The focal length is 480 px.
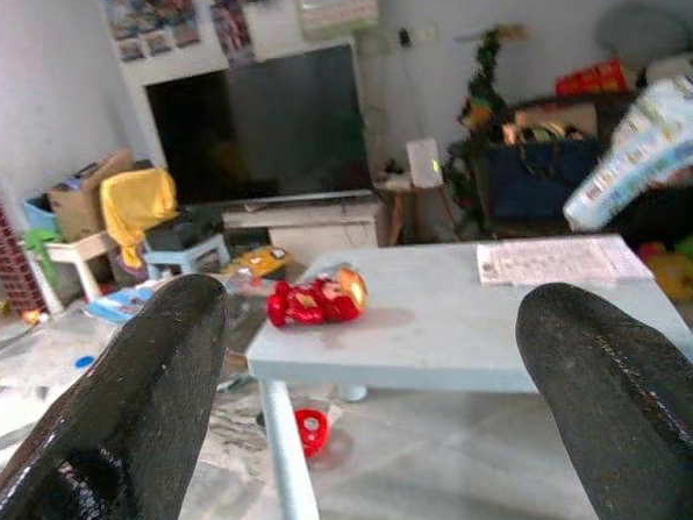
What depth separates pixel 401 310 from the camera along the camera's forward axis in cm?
90.3

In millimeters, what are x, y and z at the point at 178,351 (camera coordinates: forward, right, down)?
(72, -26, 14)

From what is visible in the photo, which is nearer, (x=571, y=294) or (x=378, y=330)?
(x=571, y=294)

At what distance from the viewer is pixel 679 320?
0.74m

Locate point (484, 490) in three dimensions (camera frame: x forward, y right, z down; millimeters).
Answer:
(1018, 298, 498)

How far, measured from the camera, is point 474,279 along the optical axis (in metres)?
0.96

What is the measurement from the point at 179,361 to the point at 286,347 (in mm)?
794

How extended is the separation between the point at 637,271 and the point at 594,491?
953 mm

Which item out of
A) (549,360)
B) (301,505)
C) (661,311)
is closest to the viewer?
(549,360)

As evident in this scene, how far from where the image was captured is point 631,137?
119.9 cm

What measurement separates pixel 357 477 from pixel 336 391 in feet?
1.09

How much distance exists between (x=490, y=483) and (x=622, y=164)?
0.83 m

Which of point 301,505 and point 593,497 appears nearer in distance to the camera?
point 593,497

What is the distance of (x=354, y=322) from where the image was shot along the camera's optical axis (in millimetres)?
886

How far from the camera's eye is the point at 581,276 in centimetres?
90.8

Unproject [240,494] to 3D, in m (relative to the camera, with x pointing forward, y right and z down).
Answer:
(1.110, -0.251, 0.555)

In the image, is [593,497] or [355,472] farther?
[355,472]

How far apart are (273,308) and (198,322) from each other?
0.82 metres

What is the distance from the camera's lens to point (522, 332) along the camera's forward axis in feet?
0.34

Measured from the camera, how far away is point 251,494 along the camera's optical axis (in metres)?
1.10

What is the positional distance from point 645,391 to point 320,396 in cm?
140.0

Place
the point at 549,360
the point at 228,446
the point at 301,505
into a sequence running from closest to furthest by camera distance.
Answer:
the point at 549,360
the point at 301,505
the point at 228,446

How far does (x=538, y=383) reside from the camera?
98mm
